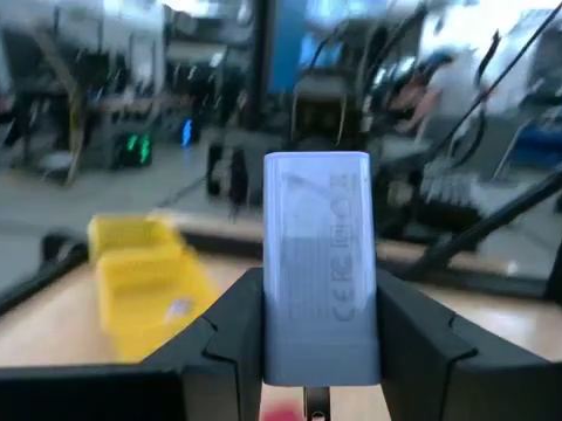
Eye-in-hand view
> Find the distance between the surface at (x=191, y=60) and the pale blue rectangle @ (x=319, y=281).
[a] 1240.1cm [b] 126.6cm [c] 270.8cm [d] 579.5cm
d
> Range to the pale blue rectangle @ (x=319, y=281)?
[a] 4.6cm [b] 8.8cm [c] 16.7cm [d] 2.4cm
b
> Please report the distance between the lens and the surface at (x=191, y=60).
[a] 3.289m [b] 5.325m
b
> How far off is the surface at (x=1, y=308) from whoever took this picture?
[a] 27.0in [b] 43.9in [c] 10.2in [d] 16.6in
d
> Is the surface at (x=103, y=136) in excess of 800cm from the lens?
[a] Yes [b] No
b
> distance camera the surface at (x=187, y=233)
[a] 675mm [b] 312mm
a
